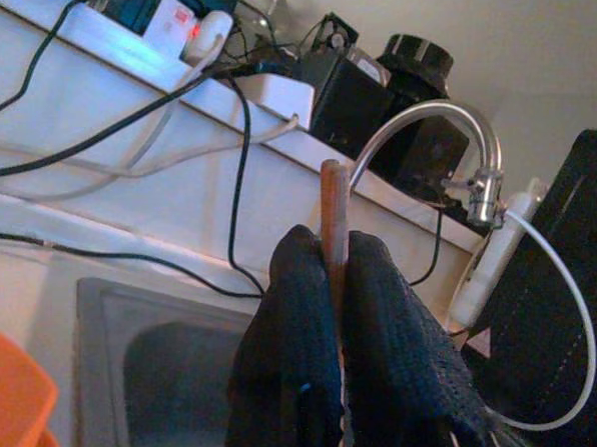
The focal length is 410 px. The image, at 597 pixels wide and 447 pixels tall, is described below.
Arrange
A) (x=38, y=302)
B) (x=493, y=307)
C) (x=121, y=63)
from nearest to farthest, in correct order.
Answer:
(x=38, y=302) → (x=121, y=63) → (x=493, y=307)

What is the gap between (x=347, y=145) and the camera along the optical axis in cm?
66.4

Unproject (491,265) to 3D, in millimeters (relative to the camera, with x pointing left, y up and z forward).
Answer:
(-318, -70, 663)

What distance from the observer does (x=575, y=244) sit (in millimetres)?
556

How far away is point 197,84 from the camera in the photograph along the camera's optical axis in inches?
16.43

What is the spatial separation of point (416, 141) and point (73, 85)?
501mm

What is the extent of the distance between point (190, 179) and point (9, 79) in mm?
200

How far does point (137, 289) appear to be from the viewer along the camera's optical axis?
0.435 meters

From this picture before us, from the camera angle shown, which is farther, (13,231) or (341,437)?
(13,231)

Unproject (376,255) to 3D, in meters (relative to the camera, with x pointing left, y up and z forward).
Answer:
(-0.016, -0.007, 0.085)

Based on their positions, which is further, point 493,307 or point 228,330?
point 493,307

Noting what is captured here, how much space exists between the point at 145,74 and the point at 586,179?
59.5 centimetres

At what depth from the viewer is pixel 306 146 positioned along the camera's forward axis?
522mm

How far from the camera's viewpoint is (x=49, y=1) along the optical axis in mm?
356

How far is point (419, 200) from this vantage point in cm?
64.9

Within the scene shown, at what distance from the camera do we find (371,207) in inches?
25.48

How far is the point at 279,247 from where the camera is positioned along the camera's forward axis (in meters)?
0.091

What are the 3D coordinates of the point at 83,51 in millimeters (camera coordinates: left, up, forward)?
(210, 168, 389)

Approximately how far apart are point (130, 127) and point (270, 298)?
0.418 metres

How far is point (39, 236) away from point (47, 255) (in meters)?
0.025

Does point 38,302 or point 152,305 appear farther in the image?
point 152,305

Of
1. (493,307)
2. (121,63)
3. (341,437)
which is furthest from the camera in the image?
(493,307)

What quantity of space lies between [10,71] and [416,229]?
60.6cm
